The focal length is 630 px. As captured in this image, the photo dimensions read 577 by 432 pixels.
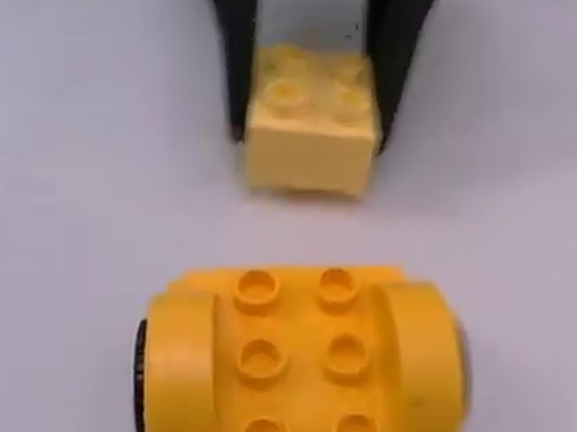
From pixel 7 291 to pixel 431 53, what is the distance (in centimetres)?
15.8

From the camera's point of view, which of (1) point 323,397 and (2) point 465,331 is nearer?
(1) point 323,397

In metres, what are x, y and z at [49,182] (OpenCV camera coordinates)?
(-0.065, -0.009, 0.176)

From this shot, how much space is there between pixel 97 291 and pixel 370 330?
6.9cm

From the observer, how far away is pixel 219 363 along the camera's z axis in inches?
4.62

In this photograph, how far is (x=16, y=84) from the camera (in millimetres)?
203

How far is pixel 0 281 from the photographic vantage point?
154 mm

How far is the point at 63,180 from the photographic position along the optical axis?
177 millimetres

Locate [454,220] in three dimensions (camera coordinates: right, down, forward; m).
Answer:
(0.046, 0.001, 0.173)

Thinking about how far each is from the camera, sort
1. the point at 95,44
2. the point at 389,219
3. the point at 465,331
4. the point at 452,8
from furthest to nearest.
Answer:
1. the point at 452,8
2. the point at 95,44
3. the point at 389,219
4. the point at 465,331

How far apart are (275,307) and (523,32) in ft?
0.553

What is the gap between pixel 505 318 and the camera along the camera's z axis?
0.152 m

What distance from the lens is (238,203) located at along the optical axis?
17.4cm

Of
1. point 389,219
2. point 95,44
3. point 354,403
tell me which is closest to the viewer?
point 354,403

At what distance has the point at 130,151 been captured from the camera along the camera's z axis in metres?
0.185

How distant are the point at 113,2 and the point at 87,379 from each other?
0.496 ft

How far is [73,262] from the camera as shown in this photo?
0.521 feet

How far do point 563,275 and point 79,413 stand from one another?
124mm

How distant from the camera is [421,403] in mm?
107

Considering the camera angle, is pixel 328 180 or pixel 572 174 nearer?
pixel 328 180

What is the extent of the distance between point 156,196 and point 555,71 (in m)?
0.147

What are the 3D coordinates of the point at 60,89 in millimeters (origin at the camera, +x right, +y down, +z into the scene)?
(-70, -39, 202)

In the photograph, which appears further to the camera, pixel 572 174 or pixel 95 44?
pixel 95 44
